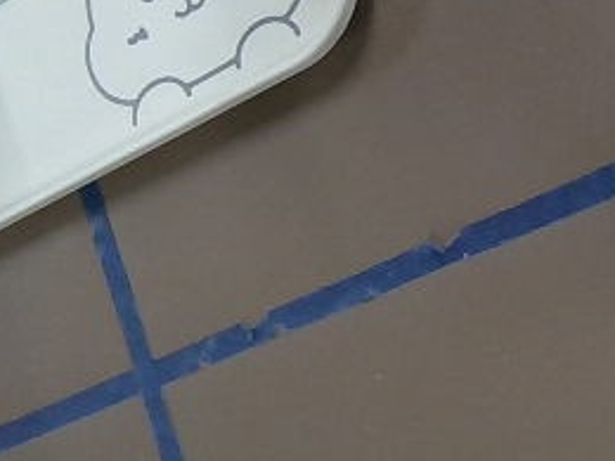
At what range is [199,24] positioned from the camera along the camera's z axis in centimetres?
40.1

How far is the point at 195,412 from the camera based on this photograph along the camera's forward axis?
40.7 cm

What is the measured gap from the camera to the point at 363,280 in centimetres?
36.9

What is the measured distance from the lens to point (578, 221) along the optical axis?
327 millimetres

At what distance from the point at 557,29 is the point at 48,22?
20.9cm

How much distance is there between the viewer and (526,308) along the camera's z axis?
33.7 centimetres

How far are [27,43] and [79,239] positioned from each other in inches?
3.17

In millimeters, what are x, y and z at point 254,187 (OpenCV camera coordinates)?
(-18, -15, 392)

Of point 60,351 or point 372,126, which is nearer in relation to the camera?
point 372,126

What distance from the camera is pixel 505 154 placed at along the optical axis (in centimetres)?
34.0

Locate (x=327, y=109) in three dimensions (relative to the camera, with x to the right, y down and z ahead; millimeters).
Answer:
(7, -41, 375)

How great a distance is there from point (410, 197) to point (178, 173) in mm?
96

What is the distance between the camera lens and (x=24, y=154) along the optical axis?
448 mm

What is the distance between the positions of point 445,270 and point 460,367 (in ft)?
0.104

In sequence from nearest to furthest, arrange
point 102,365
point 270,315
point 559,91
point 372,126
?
point 559,91 → point 372,126 → point 270,315 → point 102,365

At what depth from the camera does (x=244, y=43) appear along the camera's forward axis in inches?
15.37

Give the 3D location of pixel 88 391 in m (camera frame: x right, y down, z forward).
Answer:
(-0.082, 0.061, 0.435)

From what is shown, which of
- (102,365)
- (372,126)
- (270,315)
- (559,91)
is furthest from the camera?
(102,365)

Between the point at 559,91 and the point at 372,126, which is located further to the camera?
the point at 372,126

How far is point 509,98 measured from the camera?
339 mm

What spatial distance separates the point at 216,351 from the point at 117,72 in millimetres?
111

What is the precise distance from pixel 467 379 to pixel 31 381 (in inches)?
7.43
